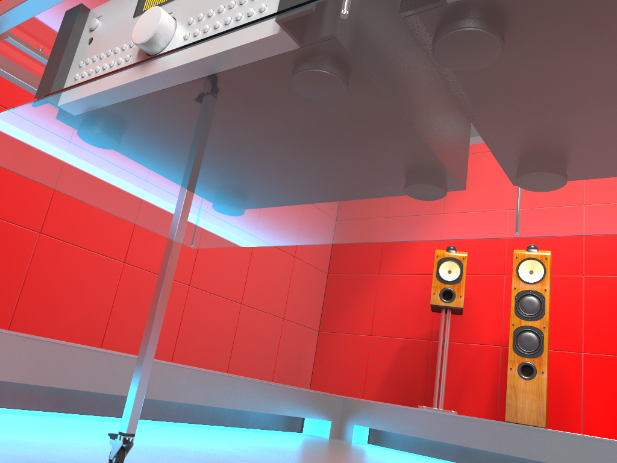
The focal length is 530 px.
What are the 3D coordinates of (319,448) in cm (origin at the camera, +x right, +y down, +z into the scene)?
(5, 97, 240)

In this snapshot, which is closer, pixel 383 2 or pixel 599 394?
pixel 383 2

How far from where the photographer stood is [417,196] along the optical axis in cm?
70

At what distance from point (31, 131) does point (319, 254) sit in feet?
12.8

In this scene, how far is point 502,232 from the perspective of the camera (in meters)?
0.77

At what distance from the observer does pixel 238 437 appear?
2274 millimetres

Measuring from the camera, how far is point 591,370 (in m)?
3.28

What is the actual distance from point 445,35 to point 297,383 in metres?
4.07

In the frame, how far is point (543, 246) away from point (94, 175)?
11.4 feet

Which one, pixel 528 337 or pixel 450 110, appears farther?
pixel 528 337

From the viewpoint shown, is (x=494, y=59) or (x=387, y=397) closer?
(x=494, y=59)

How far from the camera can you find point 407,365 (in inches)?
156

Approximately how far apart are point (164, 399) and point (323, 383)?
2.30m

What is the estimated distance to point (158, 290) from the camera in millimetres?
1184

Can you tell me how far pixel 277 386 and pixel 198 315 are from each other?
88 cm

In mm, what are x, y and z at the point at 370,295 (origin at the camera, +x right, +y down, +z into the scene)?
(506, 521, 4335)

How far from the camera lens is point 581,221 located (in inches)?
27.1

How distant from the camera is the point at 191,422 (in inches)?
100

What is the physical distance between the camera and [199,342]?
3.41 meters

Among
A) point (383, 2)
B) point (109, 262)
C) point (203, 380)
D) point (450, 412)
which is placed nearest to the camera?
point (383, 2)

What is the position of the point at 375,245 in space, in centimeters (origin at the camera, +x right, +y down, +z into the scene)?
(56, 12, 447)

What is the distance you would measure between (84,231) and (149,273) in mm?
474

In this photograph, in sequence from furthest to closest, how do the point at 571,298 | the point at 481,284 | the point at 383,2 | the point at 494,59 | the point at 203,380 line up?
the point at 481,284 → the point at 571,298 → the point at 203,380 → the point at 494,59 → the point at 383,2
